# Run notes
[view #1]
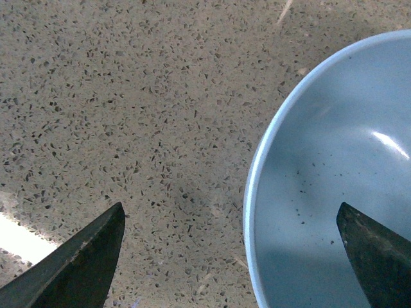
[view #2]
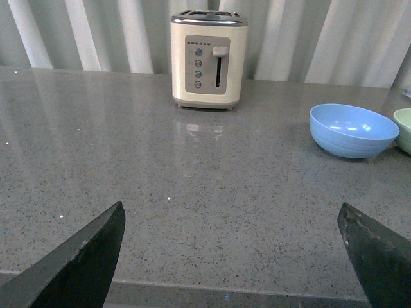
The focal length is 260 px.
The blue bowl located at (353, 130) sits 46.2 cm from the camera.
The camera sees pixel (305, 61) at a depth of 77.0 cm.
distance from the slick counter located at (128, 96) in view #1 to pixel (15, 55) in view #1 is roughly 6.1 cm
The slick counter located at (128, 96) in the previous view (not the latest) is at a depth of 13.5 cm.
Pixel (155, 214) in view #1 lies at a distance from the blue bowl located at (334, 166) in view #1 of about 10.0 cm.
